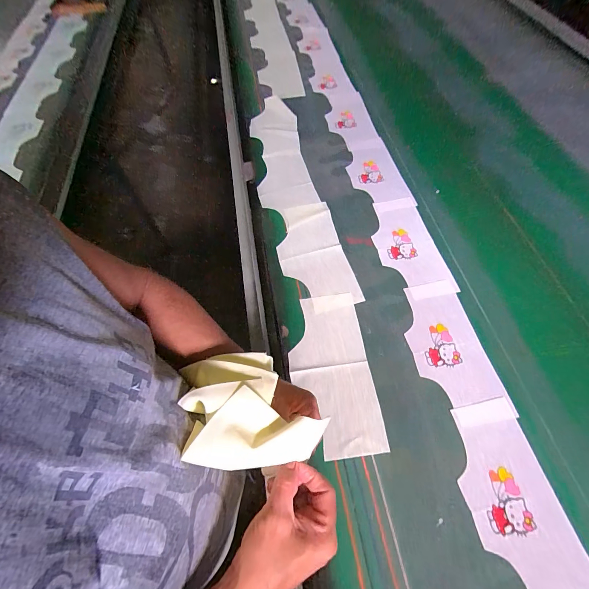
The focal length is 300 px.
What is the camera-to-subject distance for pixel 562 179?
764 millimetres

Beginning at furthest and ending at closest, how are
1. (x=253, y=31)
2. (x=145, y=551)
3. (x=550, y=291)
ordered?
1. (x=253, y=31)
2. (x=550, y=291)
3. (x=145, y=551)

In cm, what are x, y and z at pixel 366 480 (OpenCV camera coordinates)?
(11.6, 29.9, 47.7)

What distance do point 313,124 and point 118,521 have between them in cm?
108.6

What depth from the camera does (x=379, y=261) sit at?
0.678m

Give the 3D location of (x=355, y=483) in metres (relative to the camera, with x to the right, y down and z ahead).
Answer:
(0.098, 0.303, 0.476)

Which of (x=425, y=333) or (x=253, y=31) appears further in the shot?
(x=253, y=31)

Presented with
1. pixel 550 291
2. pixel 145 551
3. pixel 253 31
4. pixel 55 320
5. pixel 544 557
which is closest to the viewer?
pixel 55 320

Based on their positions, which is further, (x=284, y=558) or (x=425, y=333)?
(x=425, y=333)

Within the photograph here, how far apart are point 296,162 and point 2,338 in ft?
2.572

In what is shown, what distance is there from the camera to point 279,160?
85.4 cm

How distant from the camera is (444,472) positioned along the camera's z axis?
47.7cm

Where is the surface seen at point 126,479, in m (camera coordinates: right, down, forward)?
(-0.150, 0.165, 0.265)

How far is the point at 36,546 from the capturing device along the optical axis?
0.195 m

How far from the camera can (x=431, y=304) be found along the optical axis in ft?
2.040

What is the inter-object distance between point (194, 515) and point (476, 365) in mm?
515

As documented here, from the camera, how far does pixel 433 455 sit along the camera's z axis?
48.9 cm

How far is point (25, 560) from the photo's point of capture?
0.187 metres

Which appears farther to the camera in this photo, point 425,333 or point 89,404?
point 425,333

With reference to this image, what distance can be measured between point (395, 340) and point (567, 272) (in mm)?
488

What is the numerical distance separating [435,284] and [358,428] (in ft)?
1.133

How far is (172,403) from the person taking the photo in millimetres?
343

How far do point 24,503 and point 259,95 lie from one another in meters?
1.223
